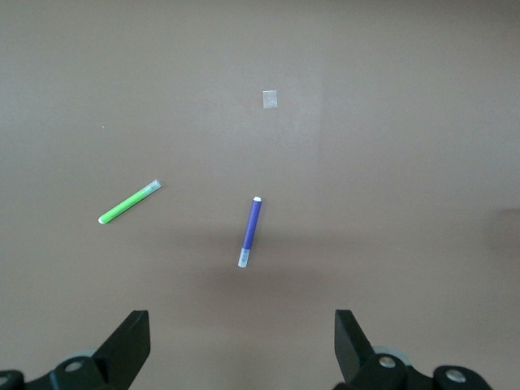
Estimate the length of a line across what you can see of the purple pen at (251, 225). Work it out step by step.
True size ≈ 13.3 cm
Edge pixels: (242, 266), (258, 197)
Size in the image = √((258 - 242)² + (266 - 197)²) = 71 px
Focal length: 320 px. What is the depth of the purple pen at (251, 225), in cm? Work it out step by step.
Depth = focal length · true size / size in the image = 320 · 13.3 / 71 = 59.9 cm
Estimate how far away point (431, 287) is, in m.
0.585
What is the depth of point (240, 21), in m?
0.535
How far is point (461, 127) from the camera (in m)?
0.549
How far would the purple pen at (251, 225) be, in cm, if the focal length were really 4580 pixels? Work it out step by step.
Depth = focal length · true size / size in the image = 4580 · 13.3 / 71 = 857.9 cm
